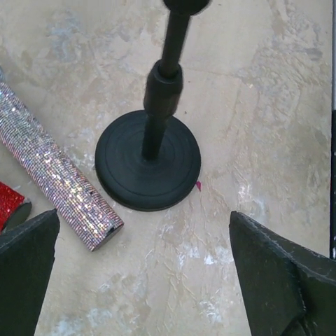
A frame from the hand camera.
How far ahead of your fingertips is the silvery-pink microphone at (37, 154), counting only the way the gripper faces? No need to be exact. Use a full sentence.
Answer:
Ignoring sideways offset, the silvery-pink microphone at (37, 154) is ahead of the fingertips along the approach axis by 11cm.
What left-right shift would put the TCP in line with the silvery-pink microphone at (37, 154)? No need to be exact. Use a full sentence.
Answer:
Centering the tool tip on the silvery-pink microphone at (37, 154) calls for a sideways translation of 10cm left.
